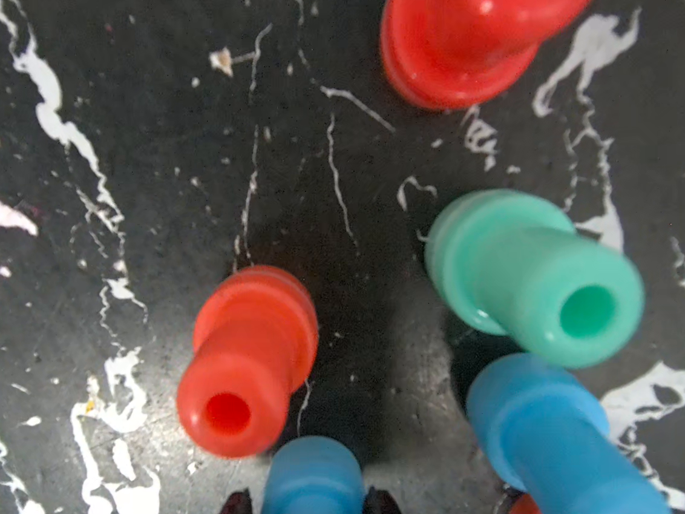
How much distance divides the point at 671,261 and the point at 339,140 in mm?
80

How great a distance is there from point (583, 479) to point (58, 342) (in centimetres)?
11.7

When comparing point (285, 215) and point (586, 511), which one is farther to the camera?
point (285, 215)

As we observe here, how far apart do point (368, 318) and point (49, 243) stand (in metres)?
0.08

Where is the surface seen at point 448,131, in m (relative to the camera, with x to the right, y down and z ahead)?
(0.022, -0.025, 0.090)

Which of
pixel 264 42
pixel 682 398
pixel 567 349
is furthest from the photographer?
pixel 682 398

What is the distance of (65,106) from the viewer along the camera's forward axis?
0.280ft

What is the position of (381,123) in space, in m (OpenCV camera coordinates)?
(0.008, -0.026, 0.089)

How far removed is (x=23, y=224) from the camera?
0.295ft

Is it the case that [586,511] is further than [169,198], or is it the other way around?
[169,198]

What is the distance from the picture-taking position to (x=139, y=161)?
0.09m

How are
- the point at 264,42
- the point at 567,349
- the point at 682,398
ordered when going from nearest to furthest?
1. the point at 567,349
2. the point at 264,42
3. the point at 682,398

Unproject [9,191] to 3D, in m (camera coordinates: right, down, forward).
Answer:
(-0.077, -0.014, 0.088)

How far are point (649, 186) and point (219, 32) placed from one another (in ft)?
0.32

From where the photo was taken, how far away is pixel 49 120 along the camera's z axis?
3.38 inches

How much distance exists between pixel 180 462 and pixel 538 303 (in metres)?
0.10

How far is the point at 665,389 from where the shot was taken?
105mm

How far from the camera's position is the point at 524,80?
89 mm

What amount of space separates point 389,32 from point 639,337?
3.45 inches

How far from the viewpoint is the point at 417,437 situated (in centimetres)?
10.6

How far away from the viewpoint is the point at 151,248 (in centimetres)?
9.3

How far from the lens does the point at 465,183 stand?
0.304 ft
